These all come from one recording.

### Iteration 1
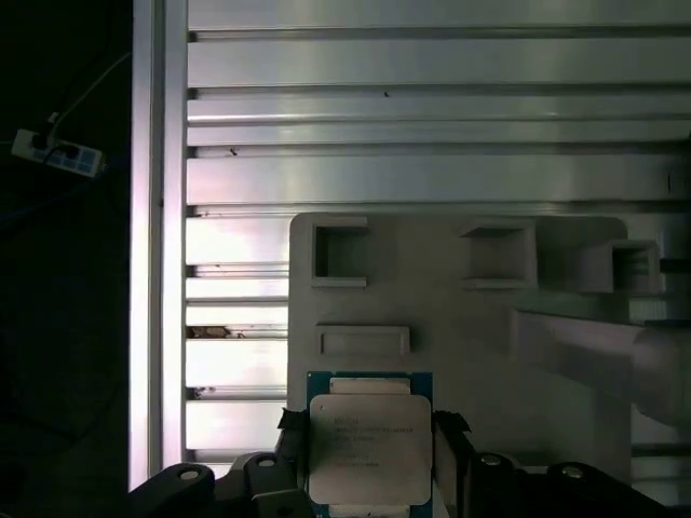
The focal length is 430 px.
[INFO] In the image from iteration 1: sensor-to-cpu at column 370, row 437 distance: 148 millimetres

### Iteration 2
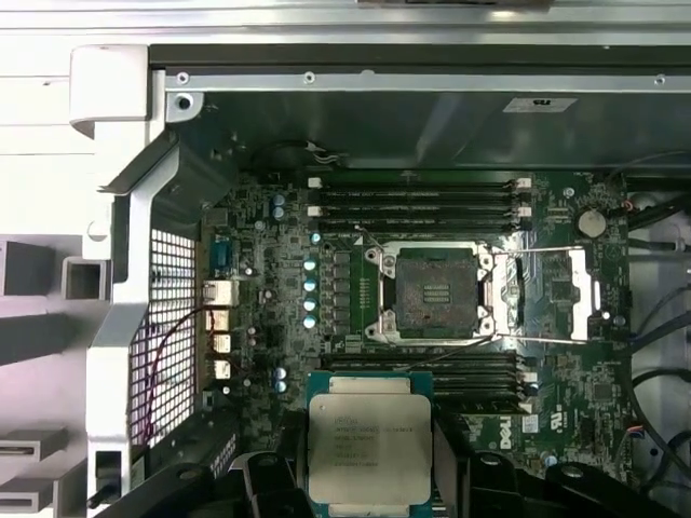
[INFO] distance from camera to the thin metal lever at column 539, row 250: 313 millimetres

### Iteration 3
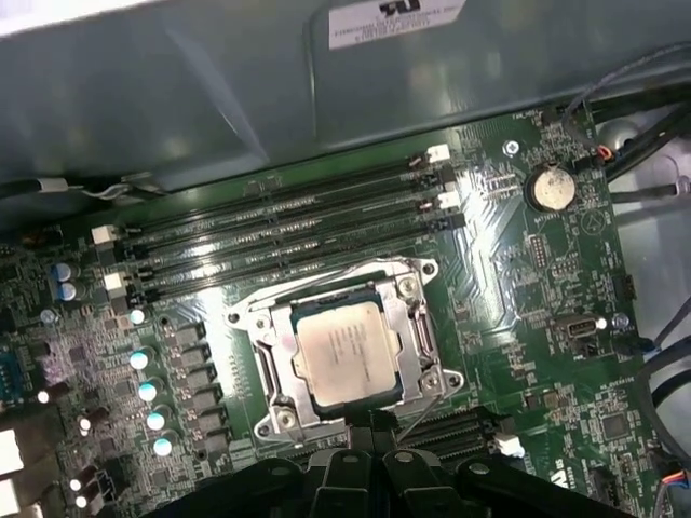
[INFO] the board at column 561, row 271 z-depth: 209 millimetres

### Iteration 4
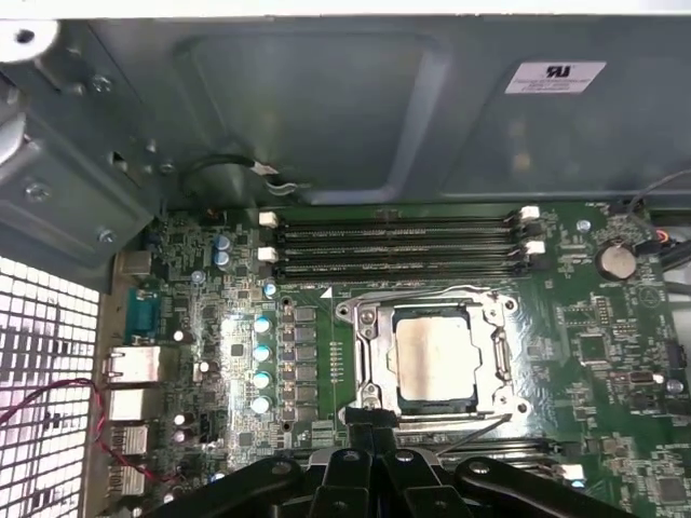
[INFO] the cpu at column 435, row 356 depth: 229 millimetres
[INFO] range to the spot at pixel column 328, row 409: 228 millimetres
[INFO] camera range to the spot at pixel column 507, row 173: 228 millimetres
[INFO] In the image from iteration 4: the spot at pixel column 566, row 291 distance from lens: 248 millimetres
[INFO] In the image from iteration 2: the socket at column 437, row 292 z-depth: 310 millimetres
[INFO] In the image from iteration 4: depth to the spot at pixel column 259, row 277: 245 millimetres
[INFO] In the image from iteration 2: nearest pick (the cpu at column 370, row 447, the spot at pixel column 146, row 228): the cpu at column 370, row 447
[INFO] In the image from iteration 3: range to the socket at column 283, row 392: 199 millimetres
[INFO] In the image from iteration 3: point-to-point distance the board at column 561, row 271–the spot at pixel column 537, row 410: 70 millimetres
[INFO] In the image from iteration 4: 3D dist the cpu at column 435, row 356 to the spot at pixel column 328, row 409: 64 millimetres
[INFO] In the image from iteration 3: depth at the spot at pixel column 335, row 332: 196 millimetres
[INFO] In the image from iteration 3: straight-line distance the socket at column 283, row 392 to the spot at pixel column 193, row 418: 46 millimetres
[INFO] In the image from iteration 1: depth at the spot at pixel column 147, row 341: 277 millimetres
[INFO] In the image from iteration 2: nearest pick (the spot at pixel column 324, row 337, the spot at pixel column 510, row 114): the spot at pixel column 510, row 114
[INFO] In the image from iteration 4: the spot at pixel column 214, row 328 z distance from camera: 238 millimetres
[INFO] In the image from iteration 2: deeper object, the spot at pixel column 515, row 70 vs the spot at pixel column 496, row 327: the spot at pixel column 496, row 327
